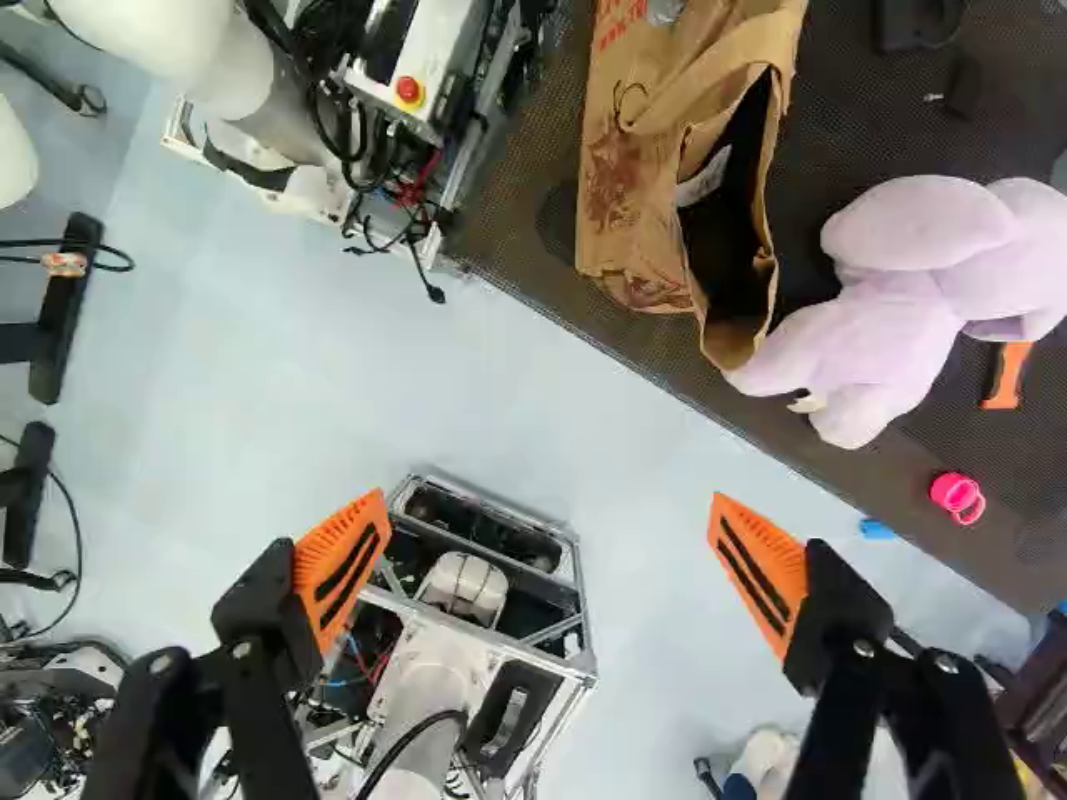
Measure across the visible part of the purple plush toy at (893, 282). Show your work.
Actual size ≈ 18.5 cm
Opposite edges: (847, 207), (943, 364)
Size in pixels = sqrt((943 - 847)^2 + (364 - 207)^2) = 184 px
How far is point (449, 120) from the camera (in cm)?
58.4
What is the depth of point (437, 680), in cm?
68.8
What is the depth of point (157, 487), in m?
1.26
